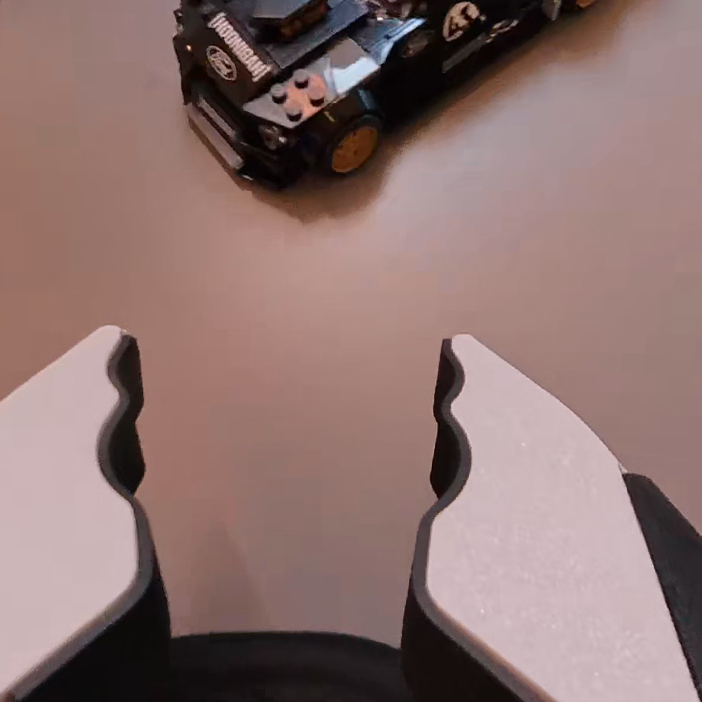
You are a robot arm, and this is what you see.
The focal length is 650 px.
pixel (342,17) camera distance: 0.200 metres
dist pixel (342,17) to pixel (342,556): 0.159 metres
sensor-to-pixel (342,556) distance: 0.181 metres
line length pixel (282,145) to pixel (199,26): 0.049 metres
